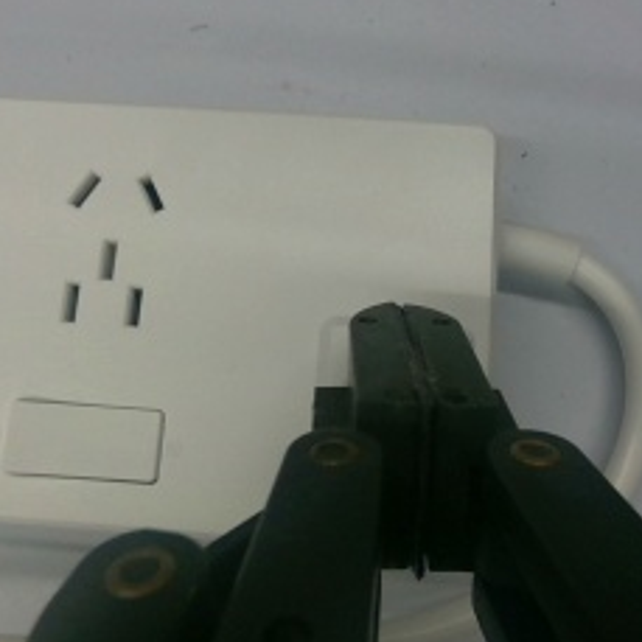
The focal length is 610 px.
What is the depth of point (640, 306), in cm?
13.1
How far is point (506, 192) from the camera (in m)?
0.15
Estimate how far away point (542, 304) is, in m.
0.14
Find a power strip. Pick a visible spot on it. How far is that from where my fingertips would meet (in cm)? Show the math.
Where the fingertips would meet: pixel (394, 366), depth ≈ 11.2 cm
Power strip: pixel (65, 281), depth ≈ 11.9 cm
Forward = object depth - fingertip depth = 11.9 - 11.2 = 0.7 cm
Right of the fingertips ≈ -6.4 cm
Down from the fingertips ≈ -1.6 cm
Total distance = √(forward² + right² + down²) = √(0.7² + (-6.4)² + (-1.6)²) = 6.6 cm
